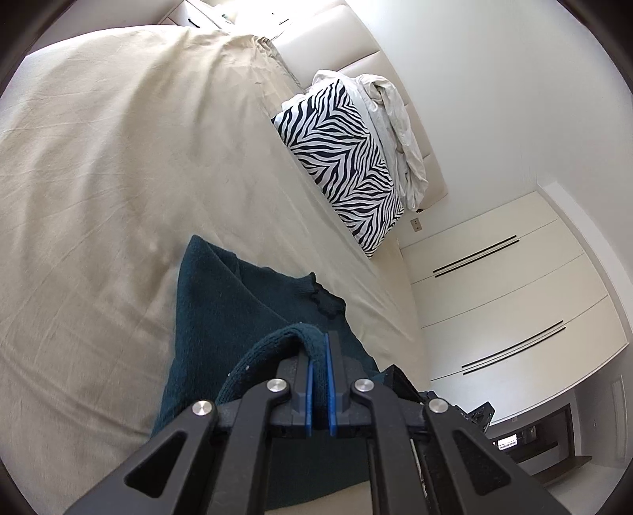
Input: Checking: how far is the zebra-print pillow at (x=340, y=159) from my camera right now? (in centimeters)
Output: 64.7 cm
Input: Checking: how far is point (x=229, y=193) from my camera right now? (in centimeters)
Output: 29.5 cm
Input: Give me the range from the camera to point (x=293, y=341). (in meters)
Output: 0.111 m
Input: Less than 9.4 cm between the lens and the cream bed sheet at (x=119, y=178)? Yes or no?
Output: no
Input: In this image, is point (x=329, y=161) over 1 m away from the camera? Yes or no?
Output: no
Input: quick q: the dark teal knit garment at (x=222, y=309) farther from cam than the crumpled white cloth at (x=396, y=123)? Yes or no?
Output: no
